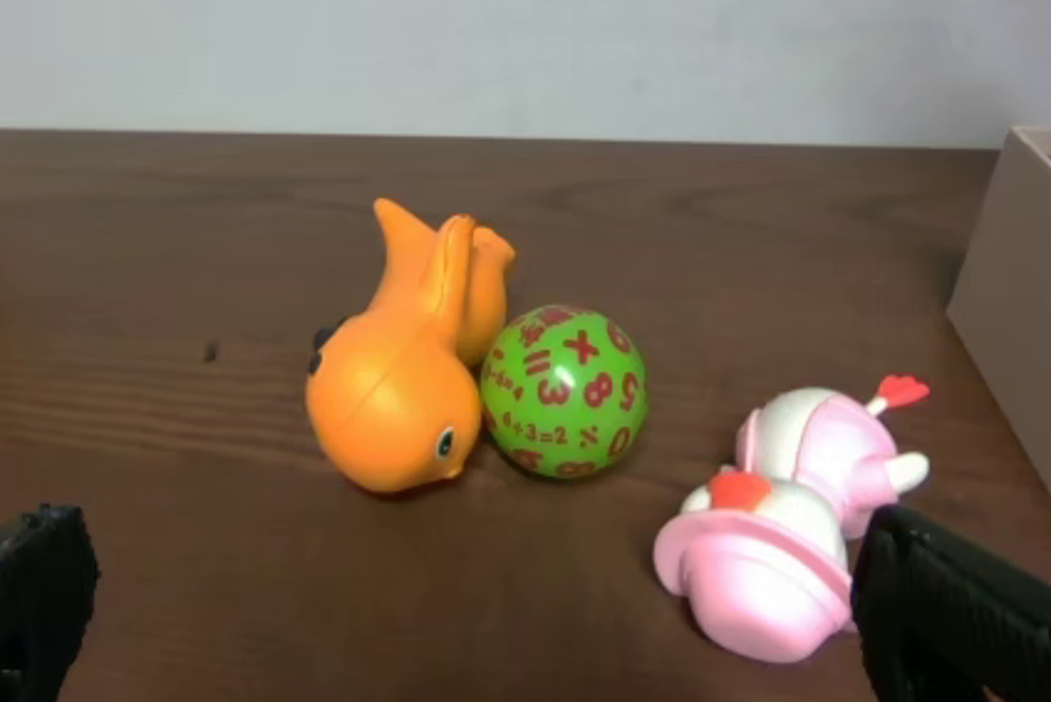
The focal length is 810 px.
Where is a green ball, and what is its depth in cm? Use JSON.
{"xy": [561, 370], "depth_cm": 29.6}
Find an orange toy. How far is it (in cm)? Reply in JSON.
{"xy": [390, 390], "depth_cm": 29.5}
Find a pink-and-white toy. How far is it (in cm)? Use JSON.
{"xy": [747, 551], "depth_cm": 24.4}
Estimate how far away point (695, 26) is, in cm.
57.0
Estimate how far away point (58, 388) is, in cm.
39.0
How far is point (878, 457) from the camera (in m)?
0.273
